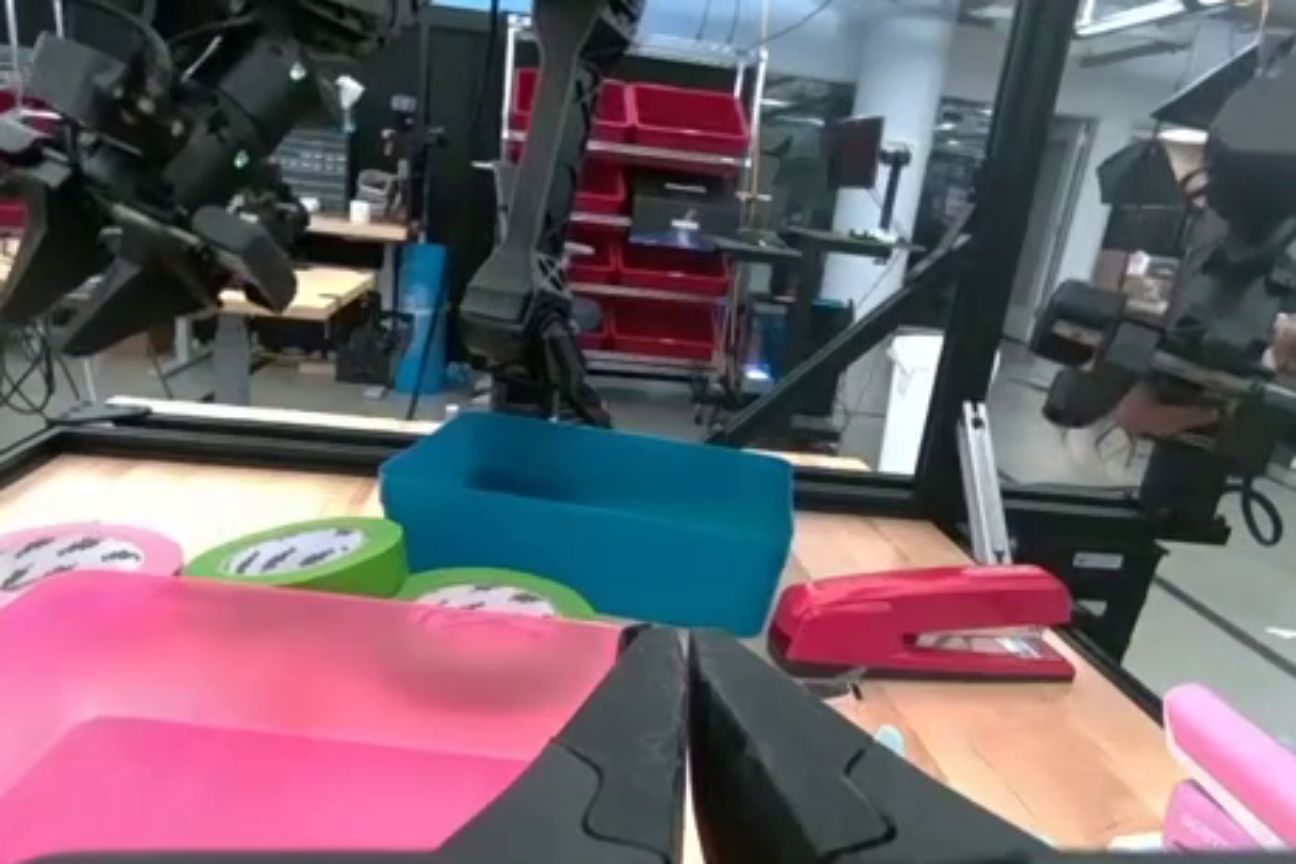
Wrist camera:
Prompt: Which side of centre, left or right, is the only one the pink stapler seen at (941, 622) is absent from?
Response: left

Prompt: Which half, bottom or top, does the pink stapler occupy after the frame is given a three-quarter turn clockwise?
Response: top

